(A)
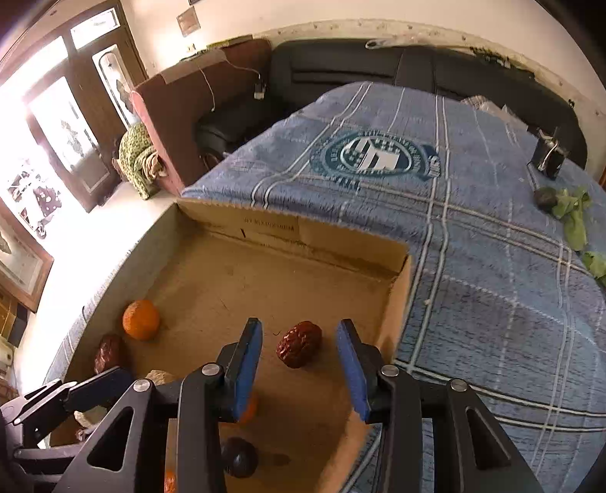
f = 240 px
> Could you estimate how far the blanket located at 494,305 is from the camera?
12.8 centimetres
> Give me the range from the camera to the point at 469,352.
11.6 centimetres
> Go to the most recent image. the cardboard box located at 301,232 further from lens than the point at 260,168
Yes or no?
no
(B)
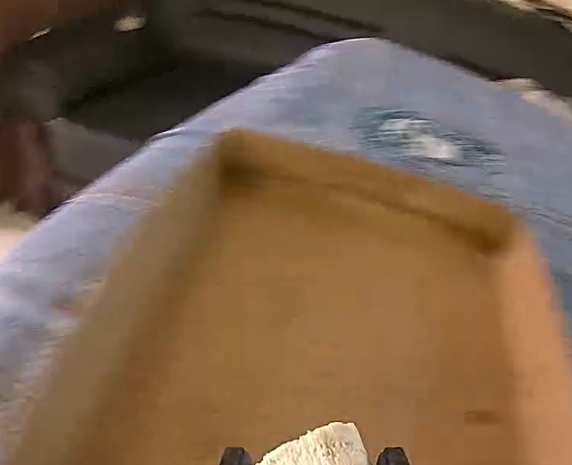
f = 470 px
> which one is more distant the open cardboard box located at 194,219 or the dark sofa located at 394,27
the dark sofa
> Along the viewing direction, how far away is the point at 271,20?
137.6 centimetres
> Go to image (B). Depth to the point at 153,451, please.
15.9 centimetres
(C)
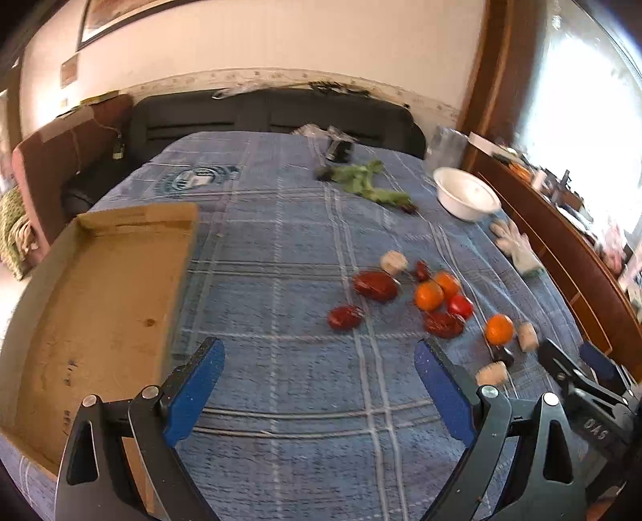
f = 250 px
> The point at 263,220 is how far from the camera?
30.9 centimetres
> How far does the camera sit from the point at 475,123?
99.7 centimetres
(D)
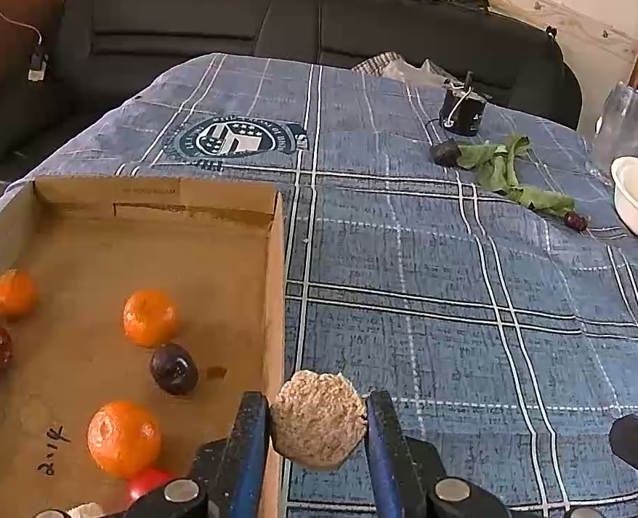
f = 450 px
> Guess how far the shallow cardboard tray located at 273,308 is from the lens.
25.0 centimetres
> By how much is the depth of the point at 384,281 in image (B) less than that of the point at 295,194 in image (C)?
10.8 centimetres
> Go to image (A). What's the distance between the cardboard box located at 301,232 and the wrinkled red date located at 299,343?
7.3 centimetres
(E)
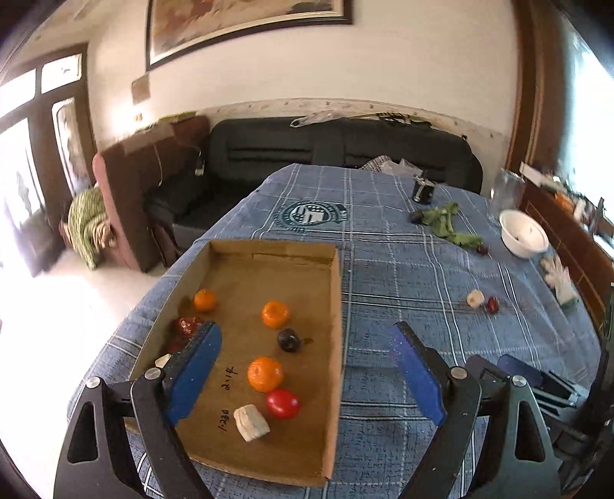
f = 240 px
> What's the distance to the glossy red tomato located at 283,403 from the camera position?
18.1 centimetres
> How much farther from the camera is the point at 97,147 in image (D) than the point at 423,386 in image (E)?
33.2 centimetres
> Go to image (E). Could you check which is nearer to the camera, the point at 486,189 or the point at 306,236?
the point at 306,236
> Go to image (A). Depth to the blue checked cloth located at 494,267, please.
14.5 centimetres
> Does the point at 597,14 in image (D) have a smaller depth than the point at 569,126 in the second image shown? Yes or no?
no
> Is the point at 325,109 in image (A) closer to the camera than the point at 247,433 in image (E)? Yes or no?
no
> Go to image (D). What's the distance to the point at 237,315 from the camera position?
27.0 centimetres
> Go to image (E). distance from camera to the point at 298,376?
22.5 centimetres
